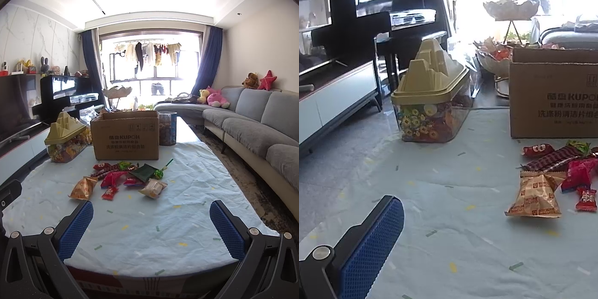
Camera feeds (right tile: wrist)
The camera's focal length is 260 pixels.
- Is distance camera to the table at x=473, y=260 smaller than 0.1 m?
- nope
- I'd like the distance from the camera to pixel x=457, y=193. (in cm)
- approximately 37.7 cm
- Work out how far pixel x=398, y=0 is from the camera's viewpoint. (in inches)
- approximately 92.6 in
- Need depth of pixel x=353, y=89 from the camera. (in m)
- approximately 1.612 m
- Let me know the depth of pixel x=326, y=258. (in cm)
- approximately 7.4 cm
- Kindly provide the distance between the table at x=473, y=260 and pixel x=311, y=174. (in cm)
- approximately 130.0 cm
